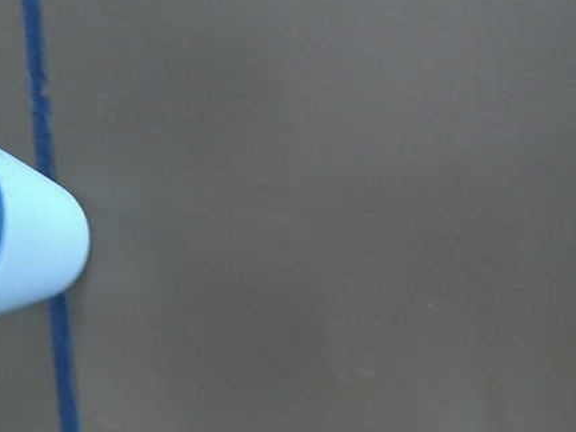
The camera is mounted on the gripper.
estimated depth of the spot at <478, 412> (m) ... 0.26
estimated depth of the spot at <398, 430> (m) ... 0.27
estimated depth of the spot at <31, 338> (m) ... 0.29
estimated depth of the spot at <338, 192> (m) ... 0.28
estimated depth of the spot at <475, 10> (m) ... 0.28
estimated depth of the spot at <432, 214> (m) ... 0.28
